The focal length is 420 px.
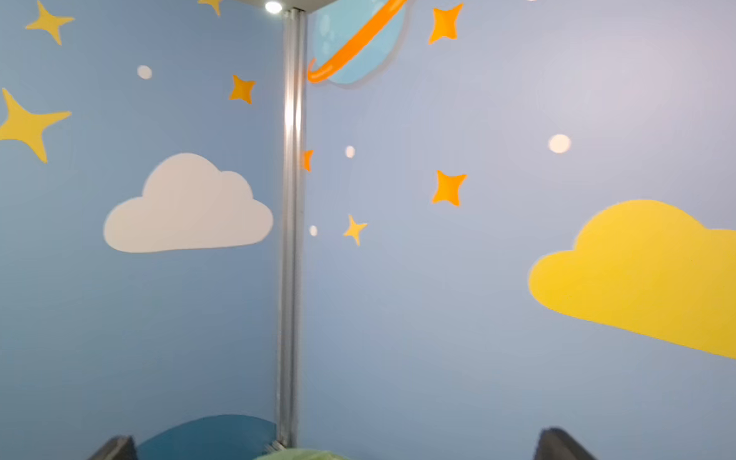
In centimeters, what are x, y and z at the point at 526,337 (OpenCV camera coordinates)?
(19.2, 12.3, 55.2)

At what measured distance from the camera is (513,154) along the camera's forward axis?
0.54 meters

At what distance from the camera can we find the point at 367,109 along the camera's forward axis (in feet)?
2.30

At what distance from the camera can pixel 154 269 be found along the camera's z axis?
66.6 centimetres

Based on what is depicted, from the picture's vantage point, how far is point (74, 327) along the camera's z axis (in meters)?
0.59

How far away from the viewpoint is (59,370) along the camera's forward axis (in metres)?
0.58

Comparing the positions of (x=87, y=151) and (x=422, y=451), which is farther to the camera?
(x=422, y=451)

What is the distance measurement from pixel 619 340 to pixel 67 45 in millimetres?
779

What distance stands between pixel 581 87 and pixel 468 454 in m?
0.47

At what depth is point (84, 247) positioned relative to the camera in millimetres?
589

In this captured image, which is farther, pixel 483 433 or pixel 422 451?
pixel 422 451

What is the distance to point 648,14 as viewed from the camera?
435mm

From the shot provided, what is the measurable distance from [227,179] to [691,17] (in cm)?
65.1

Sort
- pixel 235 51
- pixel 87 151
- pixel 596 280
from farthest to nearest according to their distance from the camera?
1. pixel 235 51
2. pixel 87 151
3. pixel 596 280

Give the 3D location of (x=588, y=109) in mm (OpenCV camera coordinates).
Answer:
(233, -122, 479)

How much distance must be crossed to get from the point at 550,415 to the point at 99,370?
2.093ft

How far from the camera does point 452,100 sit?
23.23 inches

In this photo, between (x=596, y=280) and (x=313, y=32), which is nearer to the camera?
(x=596, y=280)

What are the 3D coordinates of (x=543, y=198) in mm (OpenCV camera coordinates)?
(202, -36, 520)

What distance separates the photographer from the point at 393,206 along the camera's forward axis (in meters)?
0.68

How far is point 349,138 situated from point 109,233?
41.6 cm

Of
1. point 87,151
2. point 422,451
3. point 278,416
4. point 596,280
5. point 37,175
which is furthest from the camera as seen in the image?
point 278,416

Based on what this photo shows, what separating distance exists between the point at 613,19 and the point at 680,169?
0.16 meters
